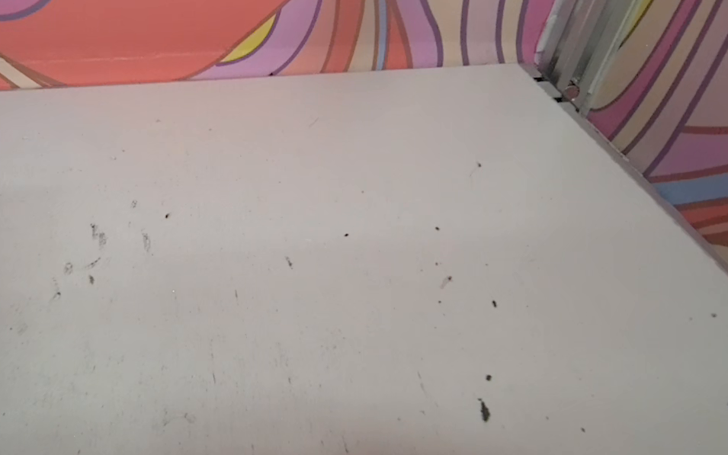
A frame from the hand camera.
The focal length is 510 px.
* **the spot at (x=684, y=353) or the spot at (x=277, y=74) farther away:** The spot at (x=277, y=74)
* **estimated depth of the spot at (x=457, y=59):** 18.5 in
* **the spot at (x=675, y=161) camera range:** 16.4 in
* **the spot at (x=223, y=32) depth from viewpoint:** 15.4 in
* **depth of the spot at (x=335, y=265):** 10.1 in
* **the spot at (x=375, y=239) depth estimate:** 10.8 in
